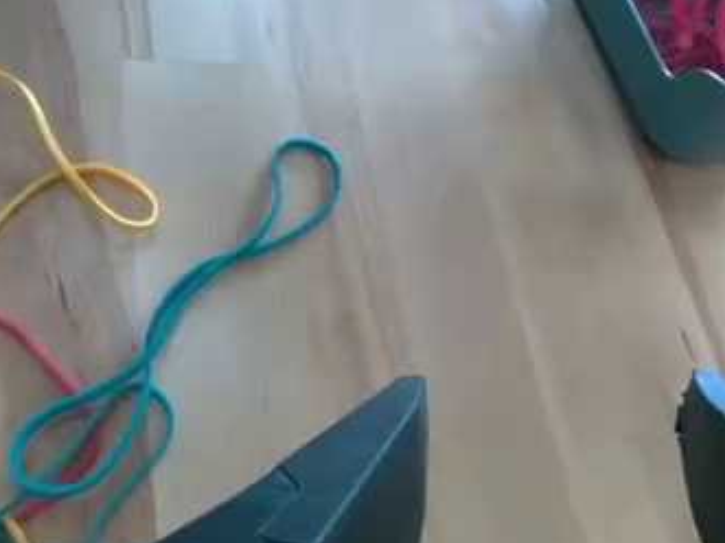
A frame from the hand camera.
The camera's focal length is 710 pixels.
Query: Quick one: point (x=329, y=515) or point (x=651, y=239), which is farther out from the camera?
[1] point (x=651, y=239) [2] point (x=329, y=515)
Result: 1
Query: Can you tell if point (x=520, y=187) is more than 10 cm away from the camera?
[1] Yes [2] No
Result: 1
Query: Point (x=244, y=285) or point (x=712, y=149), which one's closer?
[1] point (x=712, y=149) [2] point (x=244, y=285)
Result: 2
